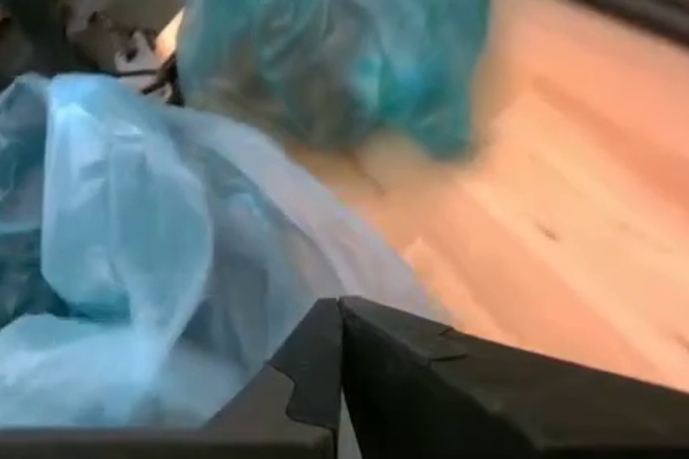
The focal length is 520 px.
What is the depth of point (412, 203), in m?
0.361
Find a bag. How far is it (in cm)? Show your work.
Pixel: (334, 33)
Opposite edges: (182, 28), (481, 48)
Span in the image = sqrt((481 - 182)^2 + (48 - 28)^2) = 300 px
Real span ≈ 20.8 cm
Depth = focal length * real span / span in the image = 520 * 20.8 / 300 = 36.1 cm
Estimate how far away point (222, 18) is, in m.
0.352
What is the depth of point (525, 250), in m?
0.302
